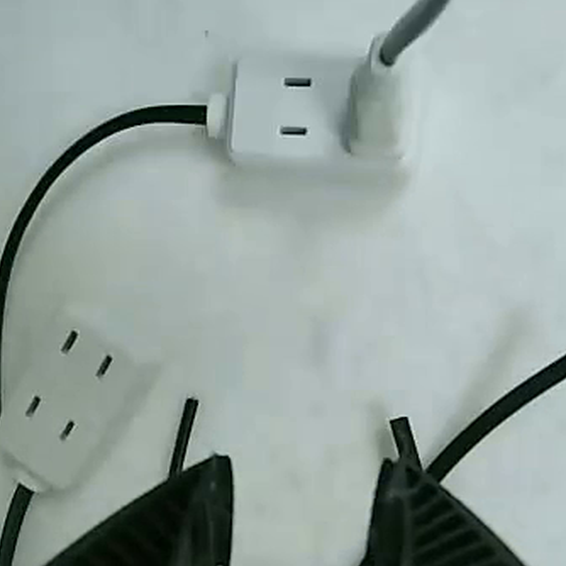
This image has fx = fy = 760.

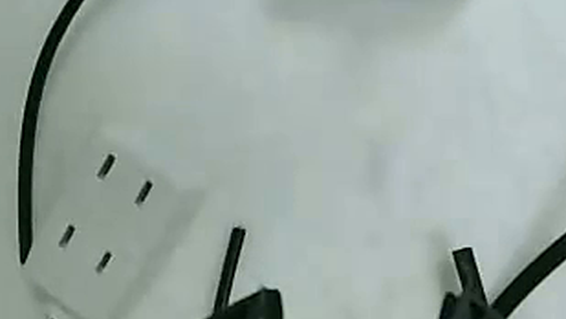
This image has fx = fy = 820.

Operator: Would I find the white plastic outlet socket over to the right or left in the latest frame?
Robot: left
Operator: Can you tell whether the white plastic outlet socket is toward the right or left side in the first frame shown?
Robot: left
